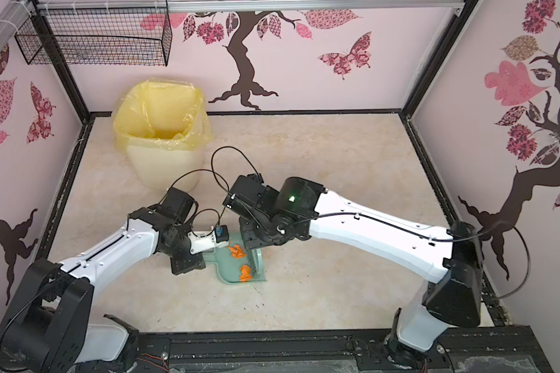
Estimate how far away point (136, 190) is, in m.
1.031
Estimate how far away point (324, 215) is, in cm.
48.8
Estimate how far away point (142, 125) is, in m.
0.965
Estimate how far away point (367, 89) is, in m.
1.215
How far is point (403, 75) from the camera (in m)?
1.193
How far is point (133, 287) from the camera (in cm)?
85.8
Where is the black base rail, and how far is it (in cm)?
(487, 371), 74.1 cm
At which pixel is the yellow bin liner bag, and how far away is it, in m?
(150, 113), 0.999 m
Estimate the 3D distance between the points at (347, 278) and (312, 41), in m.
0.698
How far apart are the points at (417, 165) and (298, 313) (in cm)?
61.1
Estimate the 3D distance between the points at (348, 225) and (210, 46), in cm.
76.5
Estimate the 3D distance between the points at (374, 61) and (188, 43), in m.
0.623
